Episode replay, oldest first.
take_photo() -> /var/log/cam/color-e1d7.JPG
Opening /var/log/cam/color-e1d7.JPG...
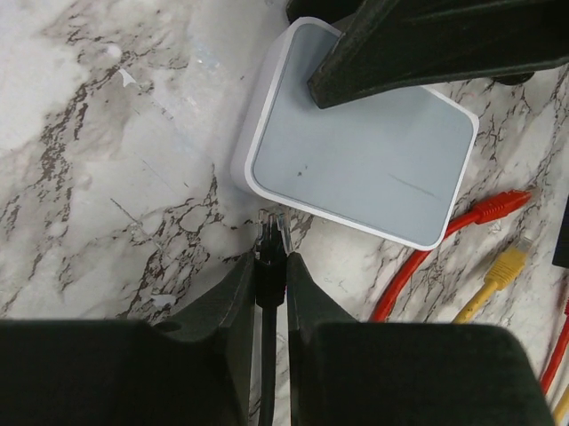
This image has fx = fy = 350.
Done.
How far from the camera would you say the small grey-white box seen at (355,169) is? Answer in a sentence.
The distance between the camera and the small grey-white box seen at (355,169) comes out to 14.1 cm.
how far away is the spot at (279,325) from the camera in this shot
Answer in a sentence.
The distance from the camera to the spot at (279,325) is 16.4 cm.
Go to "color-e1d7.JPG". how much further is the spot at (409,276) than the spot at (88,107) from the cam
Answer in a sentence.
Compared with the spot at (88,107), the spot at (409,276) is farther from the lens by 6.2 cm.
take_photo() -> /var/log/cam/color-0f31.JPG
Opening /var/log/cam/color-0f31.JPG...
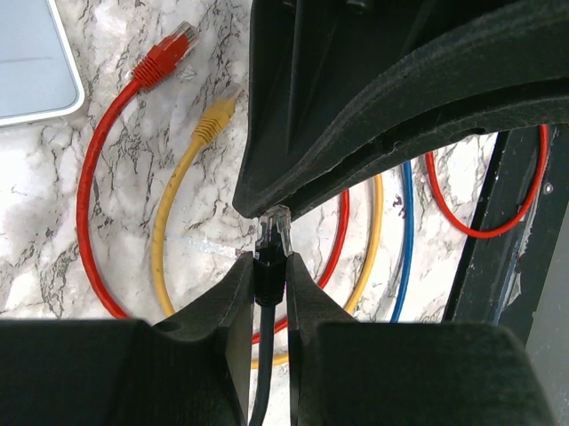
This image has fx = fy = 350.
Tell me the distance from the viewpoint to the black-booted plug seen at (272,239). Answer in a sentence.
From the viewpoint of this photo, the black-booted plug seen at (272,239) is 13.1 cm away.
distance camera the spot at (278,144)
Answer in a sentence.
Looking through the camera, the spot at (278,144) is about 11.7 cm away.
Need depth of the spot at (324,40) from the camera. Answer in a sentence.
The spot at (324,40) is at a depth of 10.1 cm.
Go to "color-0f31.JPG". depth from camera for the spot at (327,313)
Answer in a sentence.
The z-distance from the camera to the spot at (327,313) is 8.3 cm.
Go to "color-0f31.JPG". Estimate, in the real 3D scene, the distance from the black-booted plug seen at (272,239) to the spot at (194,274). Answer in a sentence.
From the black-booted plug seen at (272,239) to the spot at (194,274) it is 10.7 cm.
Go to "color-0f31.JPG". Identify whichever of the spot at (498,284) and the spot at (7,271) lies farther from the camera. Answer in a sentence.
Between the spot at (7,271) and the spot at (498,284), the one that lies farther from the camera is the spot at (498,284).
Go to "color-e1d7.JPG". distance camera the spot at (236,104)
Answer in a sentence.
The distance between the camera and the spot at (236,104) comes out to 14.2 cm.
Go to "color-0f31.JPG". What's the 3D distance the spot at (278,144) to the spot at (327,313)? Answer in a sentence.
Measured in 3D, the distance from the spot at (278,144) to the spot at (327,313) is 6.0 cm.
